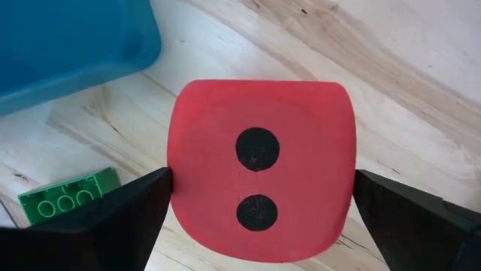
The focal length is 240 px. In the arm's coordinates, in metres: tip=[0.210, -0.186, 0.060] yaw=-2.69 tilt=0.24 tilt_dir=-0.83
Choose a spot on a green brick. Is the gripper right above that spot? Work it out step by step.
Green brick: pixel (65, 197)
Going straight down, the gripper lands at: (264, 179)
Error right in the image ≈ -0.146 m
Error up in the image ≈ -0.036 m
Image right, in the arm's axes = (cos(yaw), sin(yaw)) = (cos(-2.69), sin(-2.69)) = (-0.900, -0.436)
Image up, in the arm's axes = (-sin(yaw), cos(yaw)) = (0.436, -0.900)
Move = error right · image right + error up · image up = -0.146 · (-0.900, -0.436) + (-0.036) · (0.436, -0.900) = (0.116, 0.096) m
Goal = tip + move = (0.210, -0.186) + (0.116, 0.096) = (0.326, -0.090) m
Distance to move = √(0.116² + 0.096²) = 0.151 m
Lined up (within 0.02 m)? 0.151 ≥ 0.02, so no
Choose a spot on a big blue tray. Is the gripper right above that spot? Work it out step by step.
Big blue tray: pixel (68, 38)
Going straight down, the gripper lands at: (264, 179)
Error right in the image ≈ -0.146 m
Error up in the image ≈ 0.083 m
Image right, in the arm's axes = (cos(yaw), sin(yaw)) = (cos(-2.69), sin(-2.69)) = (-0.900, -0.436)
Image up, in the arm's axes = (-sin(yaw), cos(yaw)) = (0.436, -0.900)
Move = error right · image right + error up · image up = -0.146 · (-0.900, -0.436) + 0.083 · (0.436, -0.900) = (0.168, -0.011) m
Goal = tip + move = (0.210, -0.186) + (0.168, -0.011) = (0.378, -0.197) m
Distance to move = √(0.168² + (-0.011)²) = 0.168 m
Lined up (within 0.02 m)? 0.168 ≥ 0.02, so no
